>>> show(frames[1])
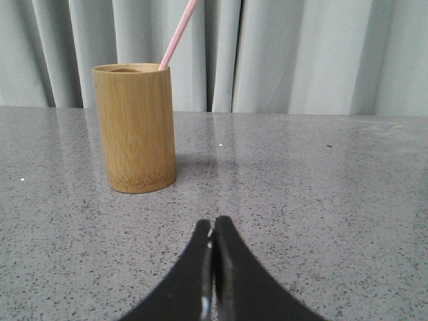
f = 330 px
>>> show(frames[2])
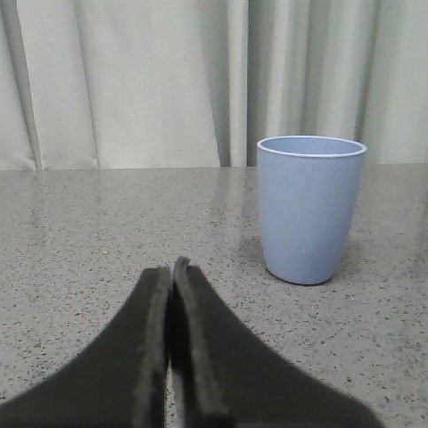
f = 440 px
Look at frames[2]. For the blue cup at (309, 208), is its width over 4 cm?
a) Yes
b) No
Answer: a) Yes
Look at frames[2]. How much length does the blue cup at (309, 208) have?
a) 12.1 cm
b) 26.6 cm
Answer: a) 12.1 cm
